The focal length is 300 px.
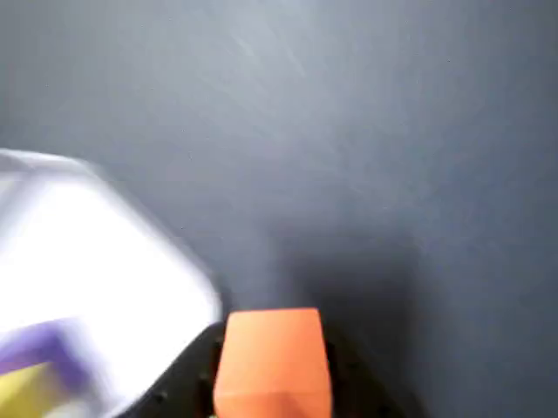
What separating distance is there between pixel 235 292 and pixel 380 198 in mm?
68

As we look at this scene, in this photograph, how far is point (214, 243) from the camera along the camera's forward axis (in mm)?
119

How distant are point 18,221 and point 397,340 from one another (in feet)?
0.527

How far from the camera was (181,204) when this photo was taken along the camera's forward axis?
116mm

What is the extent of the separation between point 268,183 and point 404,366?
0.098 meters

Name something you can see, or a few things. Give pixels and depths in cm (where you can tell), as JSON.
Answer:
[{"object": "tray", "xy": [95, 270], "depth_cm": 12.3}, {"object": "orange block", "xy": [272, 360]}, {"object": "purple block", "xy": [40, 353]}]

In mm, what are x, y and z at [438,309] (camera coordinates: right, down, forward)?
(66, 39, 124)

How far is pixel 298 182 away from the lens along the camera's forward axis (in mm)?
113

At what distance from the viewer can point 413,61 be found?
0.103 m

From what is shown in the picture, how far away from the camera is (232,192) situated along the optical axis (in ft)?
0.376

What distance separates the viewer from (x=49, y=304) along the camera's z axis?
127 millimetres

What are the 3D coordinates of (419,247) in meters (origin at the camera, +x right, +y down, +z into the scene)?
(0.055, 0.013, 0.118)

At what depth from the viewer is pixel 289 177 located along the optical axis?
0.113 meters

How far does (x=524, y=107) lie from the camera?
0.344 feet

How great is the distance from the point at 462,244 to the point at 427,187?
0.027 meters
